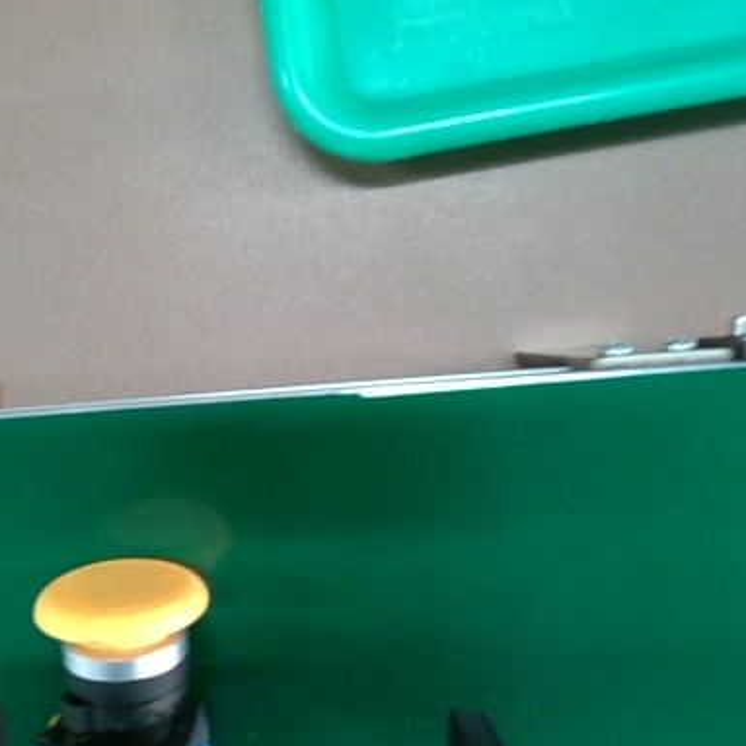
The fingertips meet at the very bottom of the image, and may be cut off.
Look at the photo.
1. Estimate how far from the lens the green tray near (388, 73) is.
0.230 m
2. lateral offset of the yellow button from the gripper fingers?
left 0.026 m
3. how far forward must the claw go to be level with the yellow button
0.010 m
4. Tell me how to nudge the arm so it's aiming right at the green tray near (388, 73).
right 0.044 m and up 0.168 m
5. up or down, end-effector frame, gripper line to the yellow button, how far
up 0.024 m
